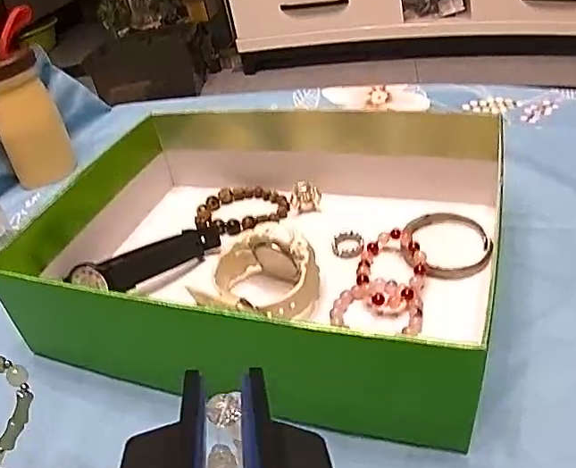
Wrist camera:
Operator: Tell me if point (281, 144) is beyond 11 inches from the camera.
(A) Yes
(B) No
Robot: A
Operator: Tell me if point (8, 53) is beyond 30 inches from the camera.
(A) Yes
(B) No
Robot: B
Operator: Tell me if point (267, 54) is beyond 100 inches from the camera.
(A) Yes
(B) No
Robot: B
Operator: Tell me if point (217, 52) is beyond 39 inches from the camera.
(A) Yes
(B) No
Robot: A
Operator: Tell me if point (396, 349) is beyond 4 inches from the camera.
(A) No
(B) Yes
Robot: B
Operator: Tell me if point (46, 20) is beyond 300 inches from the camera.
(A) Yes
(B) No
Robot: B
